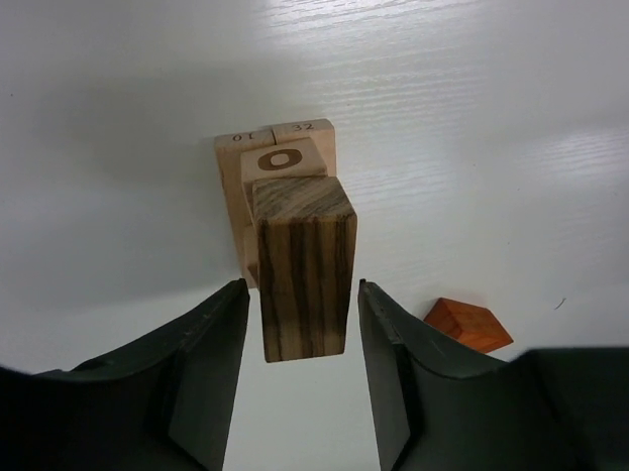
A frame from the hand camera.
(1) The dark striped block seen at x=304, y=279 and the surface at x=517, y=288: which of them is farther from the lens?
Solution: That's the surface at x=517, y=288.
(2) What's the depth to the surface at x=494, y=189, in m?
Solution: About 0.207 m from the camera.
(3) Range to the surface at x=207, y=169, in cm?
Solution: Looks like 17.4 cm.
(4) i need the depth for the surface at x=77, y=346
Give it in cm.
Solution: It's roughly 21.4 cm from the lens.
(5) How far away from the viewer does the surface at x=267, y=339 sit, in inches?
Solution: The depth is 5.2 in.
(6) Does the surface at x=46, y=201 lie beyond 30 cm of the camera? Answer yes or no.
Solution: no
